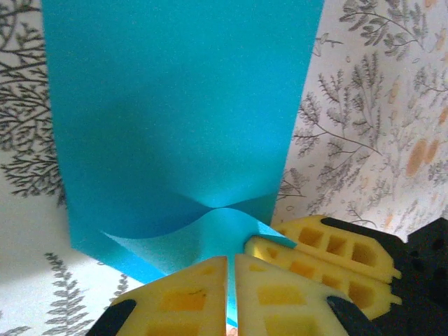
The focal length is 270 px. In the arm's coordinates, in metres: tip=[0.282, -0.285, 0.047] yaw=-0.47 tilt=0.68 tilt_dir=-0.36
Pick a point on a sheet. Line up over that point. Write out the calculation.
Sheet: pixel (181, 105)
Where the gripper would land: (188, 230)
Gap right in the picture ≈ 0.001 m
Gap up in the picture ≈ 0.052 m
Picture right, in the arm's axes = (cos(yaw), sin(yaw)) = (cos(-0.47), sin(-0.47)) = (0.892, -0.453)
Picture up, in the arm's axes = (-sin(yaw), cos(yaw)) = (0.453, 0.892)
Move = gap right * picture right + gap up * picture up = 0.001 * (0.892, -0.453) + 0.052 * (0.453, 0.892) = (0.024, 0.046) m
Goal = tip + move = (0.282, -0.285) + (0.024, 0.046) = (0.306, -0.239) m
Distance to move = sqrt(0.024^2 + 0.046^2) = 0.052 m
Lined up already (within 0.02 m)? 0.052 >= 0.02, so no
